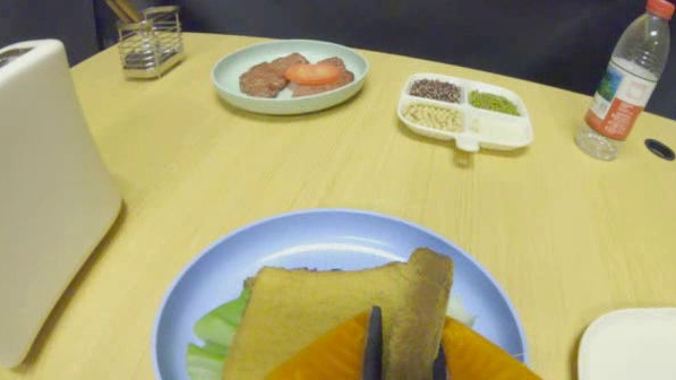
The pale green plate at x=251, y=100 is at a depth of 37.3 centimeters.
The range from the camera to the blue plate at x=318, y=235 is 24.5 centimeters.
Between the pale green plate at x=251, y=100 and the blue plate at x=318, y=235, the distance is 20.8 centimeters.
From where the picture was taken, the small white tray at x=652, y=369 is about 15.3 centimeters away.
